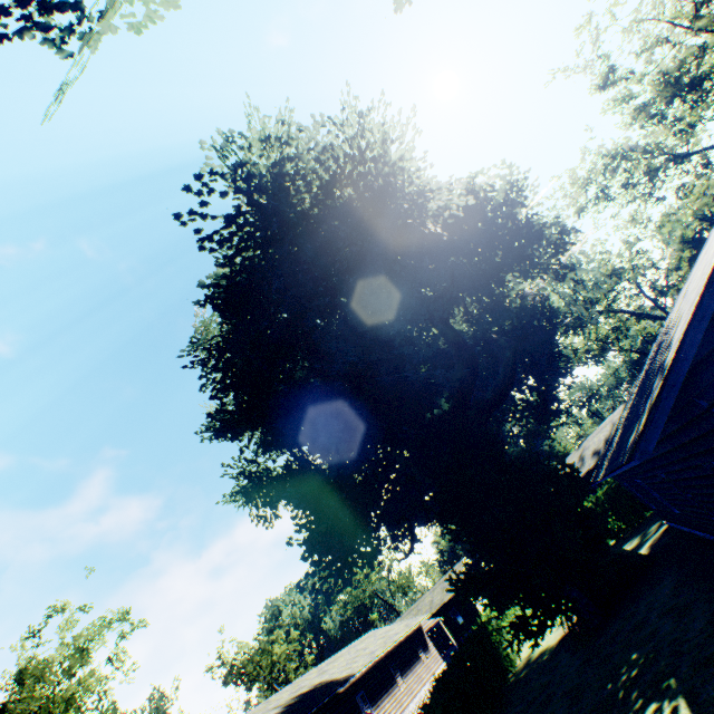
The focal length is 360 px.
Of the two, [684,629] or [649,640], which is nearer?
[684,629]

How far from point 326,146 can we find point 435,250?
24.9ft

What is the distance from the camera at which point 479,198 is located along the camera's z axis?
19.9m

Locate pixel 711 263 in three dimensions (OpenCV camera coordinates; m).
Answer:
(5.22, -1.37, 5.26)

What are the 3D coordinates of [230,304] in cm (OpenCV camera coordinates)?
(-579, -242, 1631)

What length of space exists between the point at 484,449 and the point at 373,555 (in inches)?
364

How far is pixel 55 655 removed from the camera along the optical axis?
20047mm

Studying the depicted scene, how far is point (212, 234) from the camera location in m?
13.4

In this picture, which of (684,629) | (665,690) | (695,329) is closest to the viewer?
(695,329)

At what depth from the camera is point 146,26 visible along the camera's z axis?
6473 millimetres

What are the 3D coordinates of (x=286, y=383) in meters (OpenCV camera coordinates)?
(-4.04, 1.49, 20.34)

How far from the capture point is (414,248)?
607 inches

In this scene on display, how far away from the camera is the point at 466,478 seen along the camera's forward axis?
17.4m

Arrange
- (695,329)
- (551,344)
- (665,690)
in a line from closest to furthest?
(695,329) < (665,690) < (551,344)

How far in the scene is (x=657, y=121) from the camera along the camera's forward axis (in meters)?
24.4

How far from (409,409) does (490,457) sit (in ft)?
15.9

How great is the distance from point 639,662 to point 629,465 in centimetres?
840

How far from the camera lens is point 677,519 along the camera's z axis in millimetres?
15305

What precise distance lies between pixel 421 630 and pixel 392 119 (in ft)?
131

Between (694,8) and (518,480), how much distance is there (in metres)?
31.0

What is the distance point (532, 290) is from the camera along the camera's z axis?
2519 cm

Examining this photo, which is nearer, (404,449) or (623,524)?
(404,449)

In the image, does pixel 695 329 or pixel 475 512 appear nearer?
pixel 695 329
